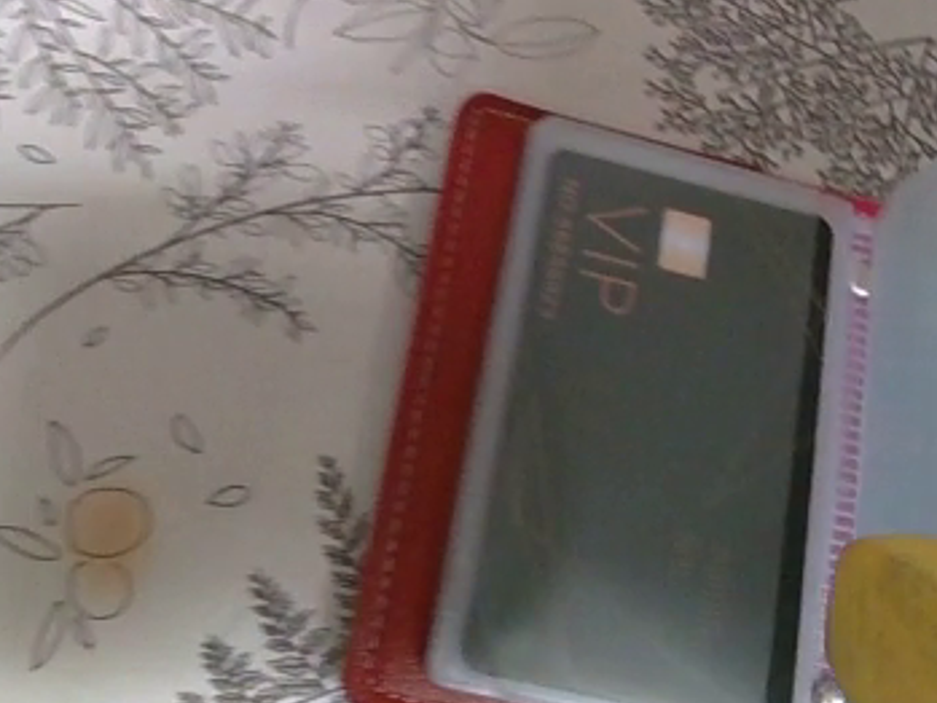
How far in the gripper's pointing direction does the red card holder @ column 438, row 414 lie beyond the fingertips? I need it in cm. The approach depth from the fingertips to the red card holder @ column 438, row 414 is about 7.1 cm.
how far do the fingers have to go forward to get to the black card @ column 645, row 425
I need it in cm. Only counting the approach direction, the black card @ column 645, row 425 is forward of the fingertip plane by 6.9 cm.
Where does the black card @ column 645, row 425 sit laterally compared with the fingertips? I need it in cm. The left/right gap between the gripper fingers and the black card @ column 645, row 425 measures 4.3 cm right.
